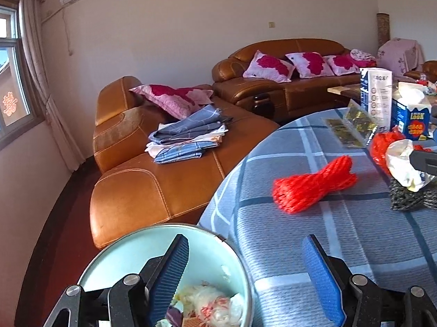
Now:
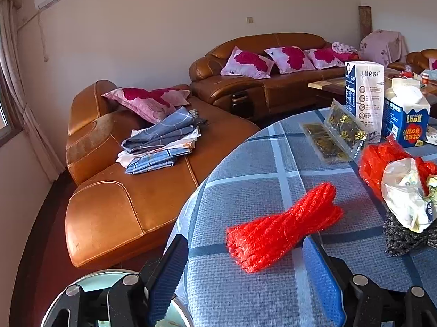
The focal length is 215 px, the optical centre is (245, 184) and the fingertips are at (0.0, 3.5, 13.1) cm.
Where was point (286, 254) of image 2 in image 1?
[316, 203]
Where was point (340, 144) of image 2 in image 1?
[355, 134]
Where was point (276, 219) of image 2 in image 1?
[309, 175]
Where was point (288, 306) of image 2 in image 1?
[320, 237]
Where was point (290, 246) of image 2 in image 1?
[319, 196]
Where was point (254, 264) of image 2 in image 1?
[295, 205]
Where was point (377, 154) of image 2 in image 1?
[384, 139]
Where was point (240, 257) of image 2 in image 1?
[283, 202]
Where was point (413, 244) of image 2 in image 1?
[412, 201]
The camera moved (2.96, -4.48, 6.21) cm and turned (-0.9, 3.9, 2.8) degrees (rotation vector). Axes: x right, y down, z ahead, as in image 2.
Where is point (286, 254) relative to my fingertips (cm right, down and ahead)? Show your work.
Same point in image 1: (316, 203)
Lens distortion: small
With the camera's turn undone = (316, 203) rotated by (0.9, -3.9, -2.8) degrees = (301, 196)
Parallax in y = 196 - 254 = -58 px
Pixels from centre = 196 - 184 = 12 px
Depth = (focal length × move down - pixels from centre × move ahead) / parallax = (215 × (-4.48) - 12 × 6.21) / (-58) = (-963.2 - 74.52) / (-58) = -1037.72 / (-58) = 17.9 cm
Right of the camera ≈ 3.6 cm
Down from the camera ≈ 6.2 cm
Offset = (right, down, depth) - fingertips = (3.6, 6.2, 17.9) - (0.0, 3.5, 13.1) = (3.6, 2.7, 4.8) cm
Is that point where the fingertips would close? no
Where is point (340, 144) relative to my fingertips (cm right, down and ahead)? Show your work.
Same point in image 1: (355, 134)
Lens distortion: too large to triangulate
Depth by eye ≈ 30.3 cm
Right of the camera ≈ 14.7 cm
Down from the camera ≈ -6.2 cm
Offset = (right, down, depth) - fingertips = (14.7, -6.2, 30.3) - (0.0, 3.5, 13.1) = (14.7, -9.7, 17.2) cm
Is that point where the fingertips would close? no
